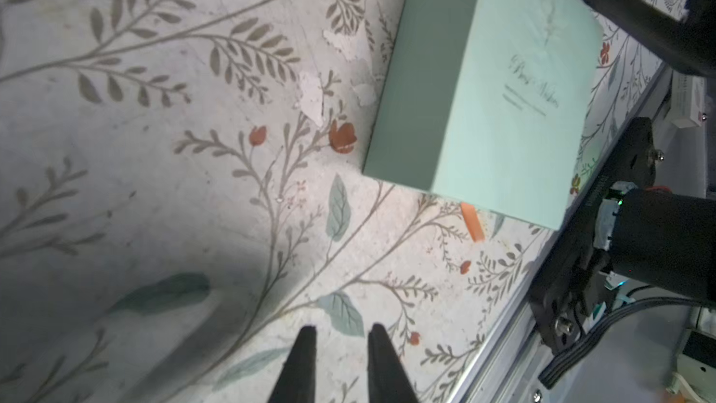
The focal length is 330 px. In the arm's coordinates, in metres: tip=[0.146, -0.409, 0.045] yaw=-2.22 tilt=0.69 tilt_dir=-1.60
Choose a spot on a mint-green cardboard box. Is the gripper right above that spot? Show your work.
Mint-green cardboard box: at (483, 107)
Spot straight below the gripper: (297, 301)
Error right in the image ≈ 0.048 m
Error up in the image ≈ 0.065 m
Image right, in the arm's axes = (cos(yaw), sin(yaw)) = (cos(-2.22), sin(-2.22)) = (-0.605, -0.797)
Image up, in the arm's axes = (-sin(yaw), cos(yaw)) = (0.797, -0.605)
Move = error right × image right + error up × image up = 0.048 × (-0.605, -0.797) + 0.065 × (0.797, -0.605) = (0.023, -0.078) m
Goal = tip + move = (0.146, -0.409) + (0.023, -0.078) = (0.169, -0.487) m
Distance to move = √(0.023² + (-0.078)²) = 0.081 m
Lined up (within 0.02 m)? 0.081 ≥ 0.02, so no
